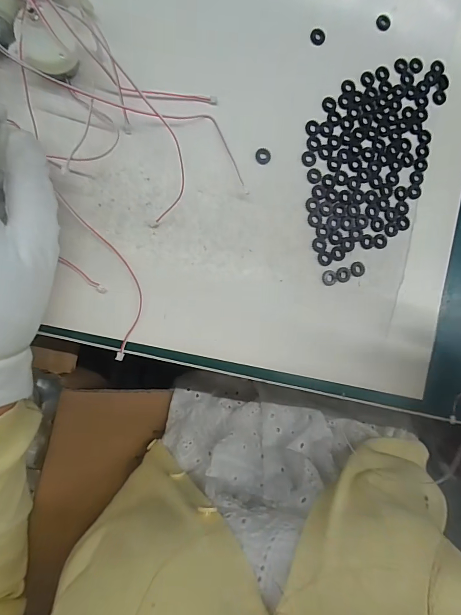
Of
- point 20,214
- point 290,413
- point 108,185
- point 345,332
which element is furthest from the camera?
point 290,413

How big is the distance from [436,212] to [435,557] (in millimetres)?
223

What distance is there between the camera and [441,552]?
0.633 feet

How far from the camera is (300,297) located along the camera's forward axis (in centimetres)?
24.9

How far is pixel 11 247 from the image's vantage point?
7.08 inches

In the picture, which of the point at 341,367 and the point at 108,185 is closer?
the point at 108,185

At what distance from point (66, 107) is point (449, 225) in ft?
0.923

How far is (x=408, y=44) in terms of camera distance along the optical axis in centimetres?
26.5

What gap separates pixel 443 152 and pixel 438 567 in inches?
10.54

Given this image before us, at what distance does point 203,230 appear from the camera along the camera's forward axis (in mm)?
241

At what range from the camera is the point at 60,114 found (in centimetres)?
22.6

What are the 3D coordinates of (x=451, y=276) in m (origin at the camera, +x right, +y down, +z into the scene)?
(0.168, -0.024, 0.274)

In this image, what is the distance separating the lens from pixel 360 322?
26.0cm

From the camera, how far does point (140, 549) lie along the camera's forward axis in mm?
204

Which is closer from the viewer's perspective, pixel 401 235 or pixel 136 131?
pixel 136 131

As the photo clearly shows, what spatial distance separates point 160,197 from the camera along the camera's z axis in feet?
0.776

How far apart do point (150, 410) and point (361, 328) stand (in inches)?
8.58

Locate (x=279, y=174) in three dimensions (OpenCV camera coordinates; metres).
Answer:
(0.034, -0.093, 0.251)

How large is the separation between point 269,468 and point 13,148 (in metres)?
0.305

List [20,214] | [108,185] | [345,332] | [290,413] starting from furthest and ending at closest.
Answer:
[290,413] → [345,332] → [108,185] → [20,214]

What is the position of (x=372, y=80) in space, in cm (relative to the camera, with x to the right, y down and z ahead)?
(10.3, -16.5, 26.1)

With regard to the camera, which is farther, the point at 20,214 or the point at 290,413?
the point at 290,413

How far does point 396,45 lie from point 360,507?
0.321 meters
